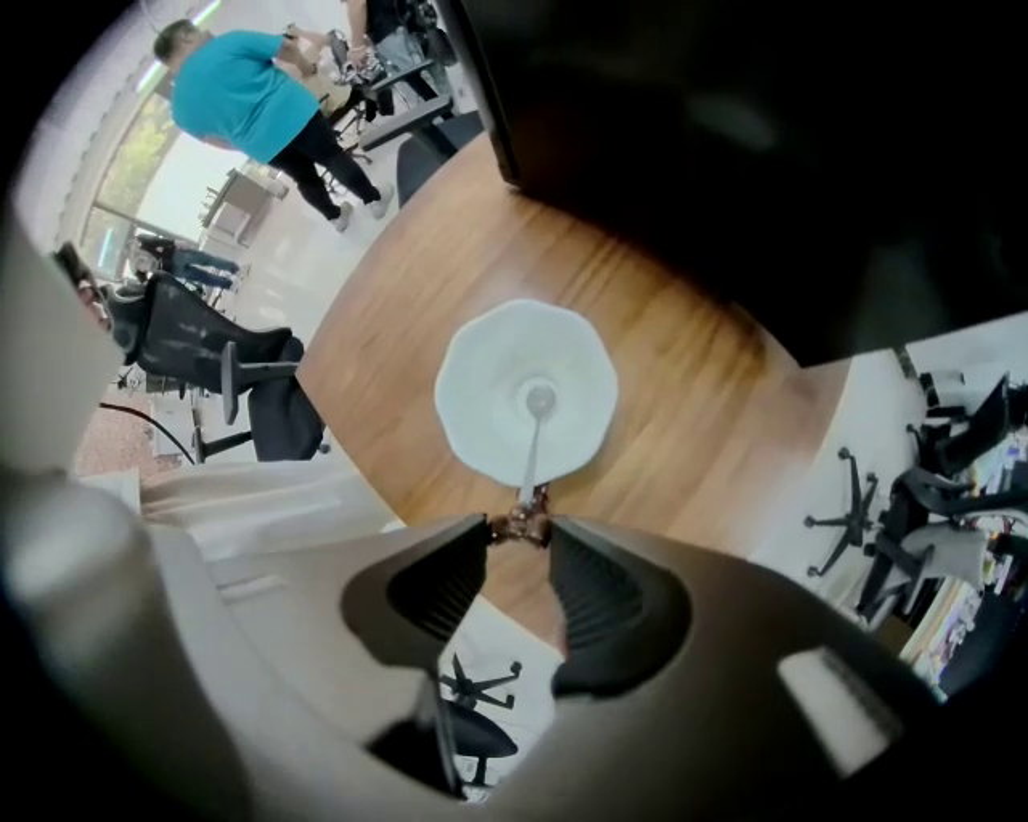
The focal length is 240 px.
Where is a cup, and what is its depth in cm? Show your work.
Location: (481, 402)
Opposite edges: (448, 440), (604, 347)
Span in pixels = sqrt((604 - 448)^2 + (440 - 347)^2) = 182 px
Physical span: about 10.3 cm
Distance = focal length * physical span / span in pixels = 240 * 10.3 / 182 = 13.6 cm
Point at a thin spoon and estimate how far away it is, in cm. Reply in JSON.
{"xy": [532, 442], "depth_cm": 13.9}
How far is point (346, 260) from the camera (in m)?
1.28
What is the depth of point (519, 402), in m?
0.15
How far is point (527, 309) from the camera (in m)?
0.13
